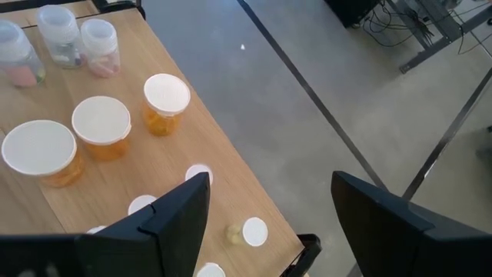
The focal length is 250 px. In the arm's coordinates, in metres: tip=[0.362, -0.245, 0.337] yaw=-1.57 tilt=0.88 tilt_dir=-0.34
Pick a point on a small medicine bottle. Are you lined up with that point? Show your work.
Small medicine bottle: pixel (57, 22)
Spot straight below the gripper: (193, 229)
Offset right in the image: about -0.166 m
Offset up in the image: about 0.178 m
Image right, in the arm's axes = (cos(yaw), sin(yaw)) = (cos(-1.57), sin(-1.57)) = (0.001, -1.000)
Image up, in the arm's axes = (-sin(yaw), cos(yaw)) = (1.000, 0.001)
Move = offset right * image right + offset up * image up = -0.166 * (0.001, -1.000) + 0.178 * (1.000, 0.001) = (0.178, 0.166) m
Goal = tip + move = (0.362, -0.245) + (0.178, 0.166) = (0.540, -0.079) m
Distance to move = sqrt(0.178^2 + 0.166^2) = 0.243 m
Lined up (within 0.02 m)? 0.243 >= 0.02, so no
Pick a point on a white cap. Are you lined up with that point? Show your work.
White cap: pixel (38, 145)
Spot straight below the gripper: (193, 229)
Offset right in the image: about -0.139 m
Offset up in the image: about 0.048 m
Image right, in the arm's axes = (cos(yaw), sin(yaw)) = (cos(-1.57), sin(-1.57)) = (0.001, -1.000)
Image up, in the arm's axes = (-sin(yaw), cos(yaw)) = (1.000, 0.001)
Move = offset right * image right + offset up * image up = -0.139 * (0.001, -1.000) + 0.048 * (1.000, 0.001) = (0.048, 0.139) m
Goal = tip + move = (0.362, -0.245) + (0.048, 0.139) = (0.410, -0.106) m
Distance to move = sqrt(0.048^2 + 0.139^2) = 0.147 m
Lined up (within 0.02 m)? 0.147 >= 0.02, so no
